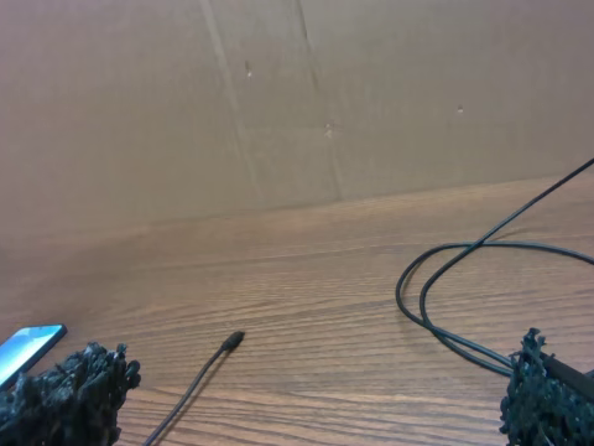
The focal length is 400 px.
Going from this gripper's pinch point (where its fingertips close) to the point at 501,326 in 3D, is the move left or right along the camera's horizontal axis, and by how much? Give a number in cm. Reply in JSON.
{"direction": "right", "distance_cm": 16.8}

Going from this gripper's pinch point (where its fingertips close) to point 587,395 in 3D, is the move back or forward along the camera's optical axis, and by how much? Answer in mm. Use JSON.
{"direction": "back", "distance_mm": 28}

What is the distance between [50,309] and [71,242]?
275mm

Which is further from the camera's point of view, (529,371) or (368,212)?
(368,212)

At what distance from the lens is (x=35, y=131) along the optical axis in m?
0.781

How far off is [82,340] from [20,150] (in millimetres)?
519

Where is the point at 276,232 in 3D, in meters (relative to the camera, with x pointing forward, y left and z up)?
(0.615, 0.030, -0.014)

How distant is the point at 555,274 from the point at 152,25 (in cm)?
63.5

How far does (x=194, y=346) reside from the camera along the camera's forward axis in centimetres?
41.8

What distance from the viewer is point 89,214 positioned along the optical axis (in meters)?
0.837

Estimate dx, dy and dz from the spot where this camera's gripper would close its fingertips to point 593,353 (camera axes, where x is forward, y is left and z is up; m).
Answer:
(0.187, -0.214, -0.062)

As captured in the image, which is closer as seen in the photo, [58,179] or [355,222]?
[355,222]

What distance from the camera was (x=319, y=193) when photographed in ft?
2.185

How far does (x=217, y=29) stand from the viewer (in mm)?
595

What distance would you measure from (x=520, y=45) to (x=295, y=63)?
0.988 ft

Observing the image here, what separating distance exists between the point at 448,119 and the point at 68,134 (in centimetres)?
66.7

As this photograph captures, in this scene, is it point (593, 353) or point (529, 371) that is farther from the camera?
point (593, 353)

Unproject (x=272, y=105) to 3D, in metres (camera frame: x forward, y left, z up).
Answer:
(0.622, 0.036, 0.180)

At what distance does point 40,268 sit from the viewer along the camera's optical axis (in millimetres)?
734

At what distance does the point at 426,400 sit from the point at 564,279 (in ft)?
0.613

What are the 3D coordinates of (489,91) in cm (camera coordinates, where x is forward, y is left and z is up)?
(52.3, -25.9, 17.8)

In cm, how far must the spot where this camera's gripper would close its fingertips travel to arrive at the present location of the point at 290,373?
27.2

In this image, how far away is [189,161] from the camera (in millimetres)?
711

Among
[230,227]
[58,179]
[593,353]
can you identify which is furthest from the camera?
[58,179]

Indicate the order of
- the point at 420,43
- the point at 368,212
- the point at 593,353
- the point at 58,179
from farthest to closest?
the point at 58,179 > the point at 368,212 > the point at 420,43 > the point at 593,353

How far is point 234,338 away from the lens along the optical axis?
404 mm

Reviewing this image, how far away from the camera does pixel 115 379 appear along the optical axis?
3.68 inches
